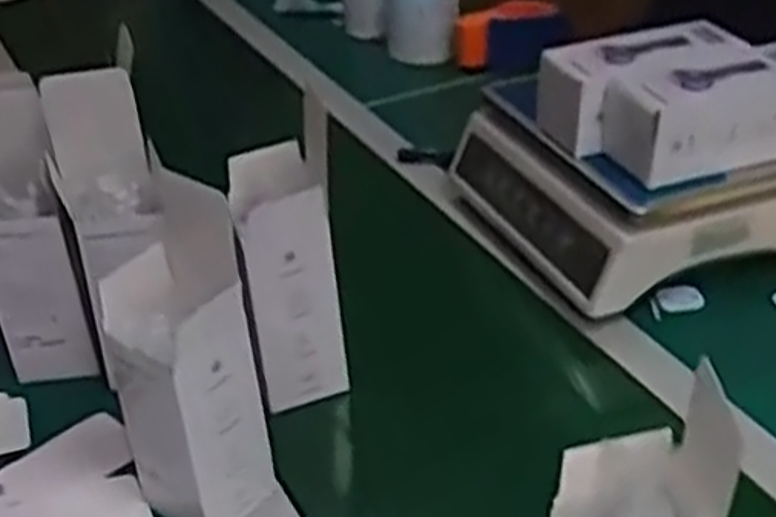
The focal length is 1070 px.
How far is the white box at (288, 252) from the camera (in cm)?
83.5
